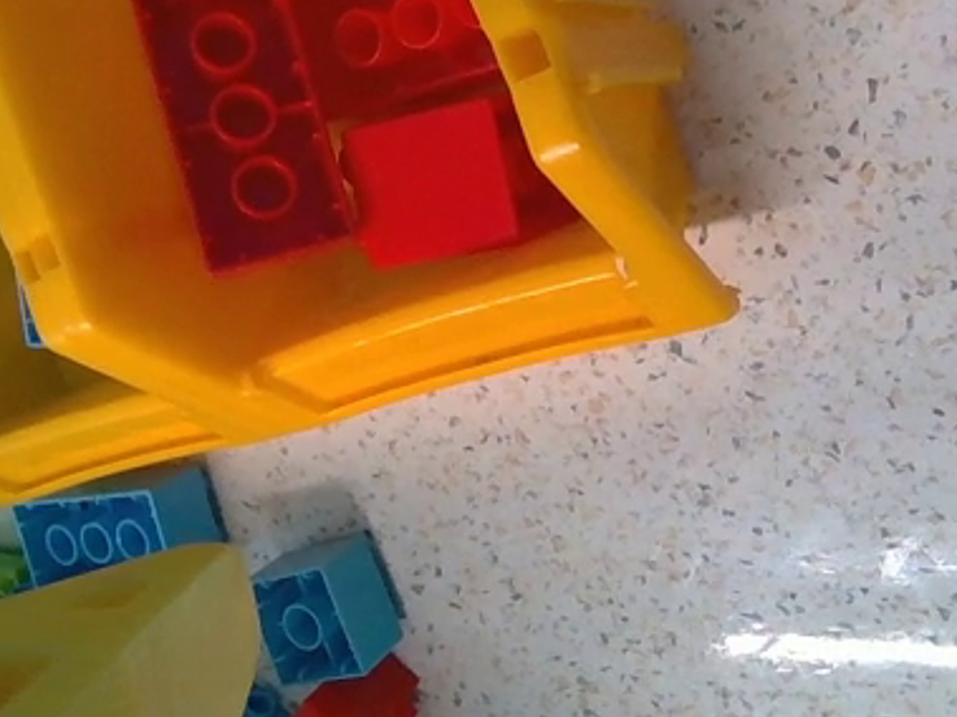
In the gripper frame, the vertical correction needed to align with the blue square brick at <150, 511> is 5 inches down.
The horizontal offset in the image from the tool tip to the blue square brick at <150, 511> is 5 inches left.
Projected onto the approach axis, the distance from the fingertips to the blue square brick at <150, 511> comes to 6 inches.
